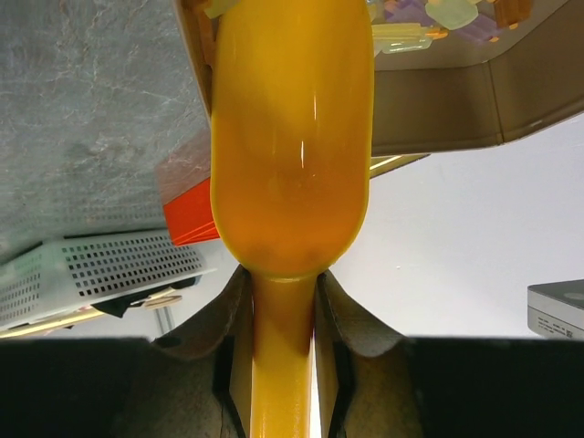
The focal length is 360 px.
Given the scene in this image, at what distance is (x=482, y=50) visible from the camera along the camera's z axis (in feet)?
0.666

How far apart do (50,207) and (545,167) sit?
0.649 m

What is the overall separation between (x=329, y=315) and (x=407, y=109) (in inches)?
6.27

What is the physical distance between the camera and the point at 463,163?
0.571 m

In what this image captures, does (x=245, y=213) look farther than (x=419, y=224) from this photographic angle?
No

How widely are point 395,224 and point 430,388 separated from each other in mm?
616

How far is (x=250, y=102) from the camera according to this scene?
0.102 m

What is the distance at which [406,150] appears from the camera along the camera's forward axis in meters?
0.210

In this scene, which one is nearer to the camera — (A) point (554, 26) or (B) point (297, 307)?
(B) point (297, 307)

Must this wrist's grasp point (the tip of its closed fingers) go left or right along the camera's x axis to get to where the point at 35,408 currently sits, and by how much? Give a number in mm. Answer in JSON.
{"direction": "left", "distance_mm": 20}

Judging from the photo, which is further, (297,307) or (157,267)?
(157,267)

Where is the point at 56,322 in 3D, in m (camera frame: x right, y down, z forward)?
(-0.356, 0.156, 0.536)

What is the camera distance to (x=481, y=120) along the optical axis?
0.213 m

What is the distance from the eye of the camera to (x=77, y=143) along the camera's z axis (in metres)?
0.250

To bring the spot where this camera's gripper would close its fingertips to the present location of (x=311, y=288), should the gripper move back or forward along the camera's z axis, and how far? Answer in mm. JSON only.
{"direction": "back", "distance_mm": 31}

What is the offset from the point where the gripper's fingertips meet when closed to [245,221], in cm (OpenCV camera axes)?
(-1.2, -2.0, -4.1)

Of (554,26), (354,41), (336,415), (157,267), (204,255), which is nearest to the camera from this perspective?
(336,415)

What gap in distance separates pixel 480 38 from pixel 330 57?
0.467ft

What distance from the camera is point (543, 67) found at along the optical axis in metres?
0.185

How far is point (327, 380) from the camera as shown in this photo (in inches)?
3.51

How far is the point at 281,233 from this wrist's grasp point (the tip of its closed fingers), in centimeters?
4.4

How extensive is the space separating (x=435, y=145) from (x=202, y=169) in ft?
0.858

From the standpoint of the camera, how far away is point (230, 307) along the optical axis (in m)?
0.097

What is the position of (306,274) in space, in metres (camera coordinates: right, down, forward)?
(0.005, 0.017, 0.113)

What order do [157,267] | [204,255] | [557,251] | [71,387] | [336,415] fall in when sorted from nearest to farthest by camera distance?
1. [71,387]
2. [336,415]
3. [557,251]
4. [157,267]
5. [204,255]

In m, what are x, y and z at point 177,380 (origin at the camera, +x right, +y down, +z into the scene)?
(-0.015, 0.021, 0.046)

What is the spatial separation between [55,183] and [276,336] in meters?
0.288
